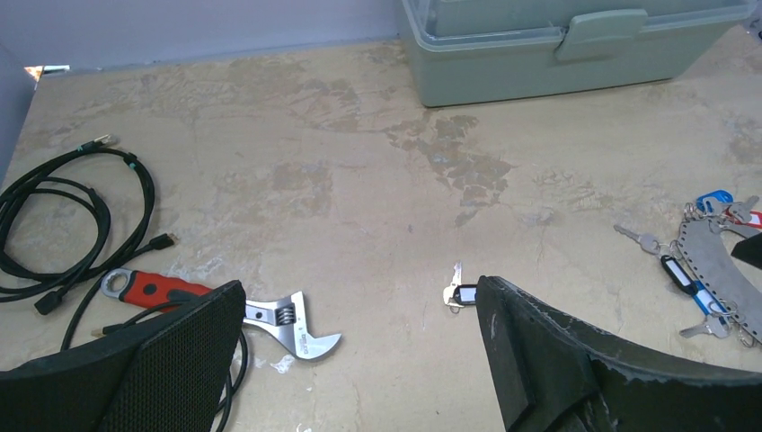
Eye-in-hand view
Suppose a hand passes sideways just in front of the lens, blocking the red-handled wrench at [144, 290] earlier than the silver key at [649, 243]. From which side, right or left, did it enter?
left
Which side of the image, left or right, is farther from the red-handled wrench at [144, 290]?
right
With respect to the silver key at [649, 243], does a rightward slide of the gripper in the camera image move it toward it or away from it?
toward it
